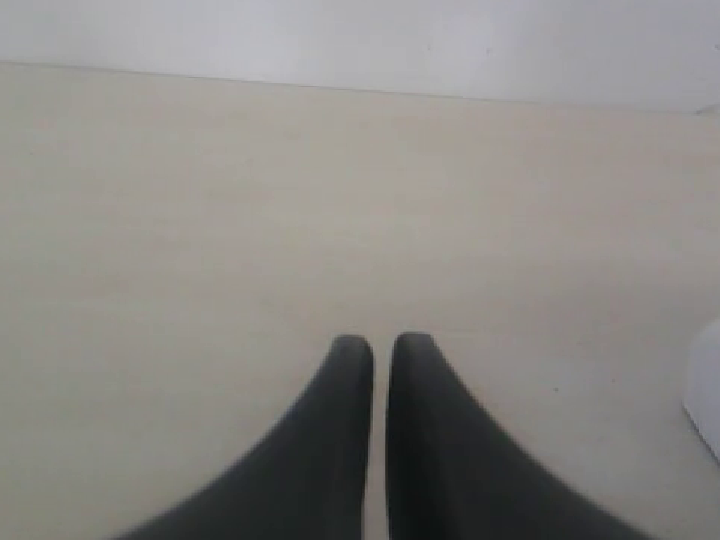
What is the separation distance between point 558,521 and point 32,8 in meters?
0.671

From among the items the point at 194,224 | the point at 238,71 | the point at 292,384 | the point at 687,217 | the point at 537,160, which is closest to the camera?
the point at 292,384

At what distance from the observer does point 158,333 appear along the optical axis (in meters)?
0.398

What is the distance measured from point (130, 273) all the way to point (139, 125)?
0.628 feet

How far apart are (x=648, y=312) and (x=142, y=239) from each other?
0.310 meters

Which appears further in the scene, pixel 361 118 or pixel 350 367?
pixel 361 118

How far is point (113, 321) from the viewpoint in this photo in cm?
40.3

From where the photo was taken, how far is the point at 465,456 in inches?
3.16

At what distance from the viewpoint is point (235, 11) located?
0.623m

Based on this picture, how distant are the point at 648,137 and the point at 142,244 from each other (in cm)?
43.6

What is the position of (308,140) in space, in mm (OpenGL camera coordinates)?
(-41, 103, -587)

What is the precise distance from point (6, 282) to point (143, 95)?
0.258 meters

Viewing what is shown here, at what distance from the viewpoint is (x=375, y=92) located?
67.3 cm

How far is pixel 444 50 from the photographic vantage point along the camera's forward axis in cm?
64.6

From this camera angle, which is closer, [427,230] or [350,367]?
[350,367]

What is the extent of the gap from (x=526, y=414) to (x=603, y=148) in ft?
1.064

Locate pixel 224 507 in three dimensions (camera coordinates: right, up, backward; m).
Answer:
(-0.012, -0.021, -0.068)

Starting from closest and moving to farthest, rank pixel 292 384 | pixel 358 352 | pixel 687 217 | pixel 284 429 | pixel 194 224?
pixel 284 429 < pixel 358 352 < pixel 292 384 < pixel 194 224 < pixel 687 217

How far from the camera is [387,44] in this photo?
0.642 m

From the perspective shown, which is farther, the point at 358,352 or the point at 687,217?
the point at 687,217

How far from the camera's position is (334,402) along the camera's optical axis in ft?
0.304

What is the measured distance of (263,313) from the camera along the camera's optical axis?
1.361ft

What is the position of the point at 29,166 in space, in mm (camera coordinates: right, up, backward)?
(-228, 72, -522)
